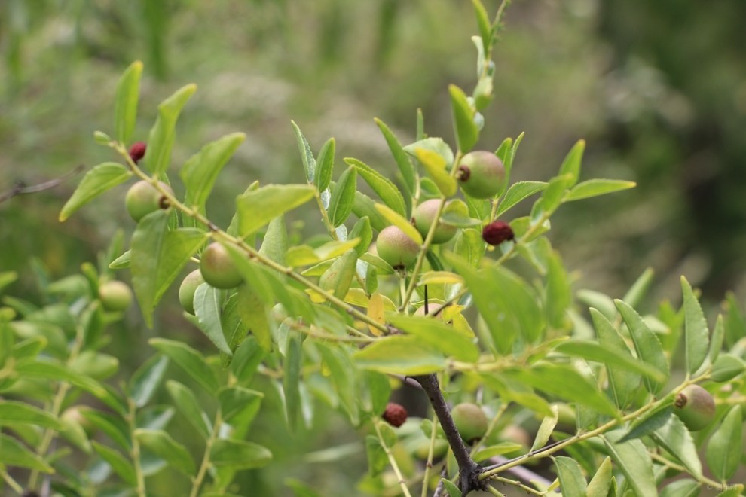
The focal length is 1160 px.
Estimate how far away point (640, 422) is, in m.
0.475
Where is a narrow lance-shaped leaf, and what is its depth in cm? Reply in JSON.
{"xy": [694, 329], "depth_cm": 51.7}
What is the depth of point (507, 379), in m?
0.414
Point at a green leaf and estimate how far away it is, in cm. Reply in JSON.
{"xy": [159, 258], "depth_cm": 43.6}
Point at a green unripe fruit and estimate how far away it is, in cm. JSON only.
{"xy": [481, 174], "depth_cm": 44.4}
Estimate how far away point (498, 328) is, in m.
0.412
